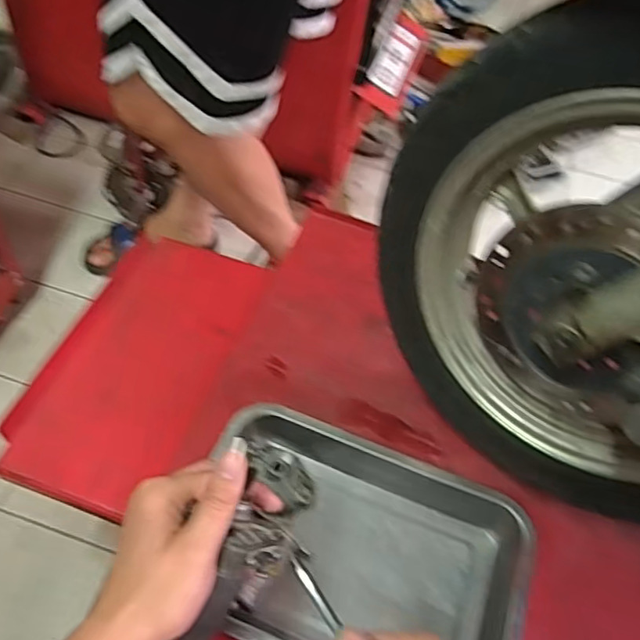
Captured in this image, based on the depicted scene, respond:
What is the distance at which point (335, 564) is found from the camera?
0.56 meters

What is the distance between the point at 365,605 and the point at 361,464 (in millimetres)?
133

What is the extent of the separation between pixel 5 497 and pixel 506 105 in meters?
0.86

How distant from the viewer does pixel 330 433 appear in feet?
1.99

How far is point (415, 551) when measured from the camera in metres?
0.57

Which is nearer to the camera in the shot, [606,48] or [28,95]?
[606,48]

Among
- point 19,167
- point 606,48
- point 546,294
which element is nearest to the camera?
point 606,48

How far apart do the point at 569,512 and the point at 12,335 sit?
2.980 ft

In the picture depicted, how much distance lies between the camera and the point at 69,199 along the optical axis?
4.219 ft

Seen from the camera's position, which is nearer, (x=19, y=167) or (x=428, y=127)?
(x=428, y=127)

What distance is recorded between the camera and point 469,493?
0.58 metres

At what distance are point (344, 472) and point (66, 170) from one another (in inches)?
39.95

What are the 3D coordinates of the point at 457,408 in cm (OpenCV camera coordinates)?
(14.4, 9.4, 62.2)

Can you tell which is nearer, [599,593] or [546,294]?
[546,294]

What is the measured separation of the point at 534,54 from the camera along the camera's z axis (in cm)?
43.1

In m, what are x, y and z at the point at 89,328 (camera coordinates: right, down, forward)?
(-0.266, 0.011, 0.675)

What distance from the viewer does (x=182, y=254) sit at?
78.1 cm

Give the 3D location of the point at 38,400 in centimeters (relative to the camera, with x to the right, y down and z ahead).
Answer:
(-29.6, 8.6, 61.2)

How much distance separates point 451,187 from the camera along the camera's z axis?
1.715ft

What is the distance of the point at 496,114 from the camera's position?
464mm

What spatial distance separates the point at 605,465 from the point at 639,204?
22.9 centimetres

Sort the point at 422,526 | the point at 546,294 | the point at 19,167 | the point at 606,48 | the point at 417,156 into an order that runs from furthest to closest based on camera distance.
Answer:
the point at 19,167 → the point at 422,526 → the point at 417,156 → the point at 546,294 → the point at 606,48

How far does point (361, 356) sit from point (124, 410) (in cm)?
27.2
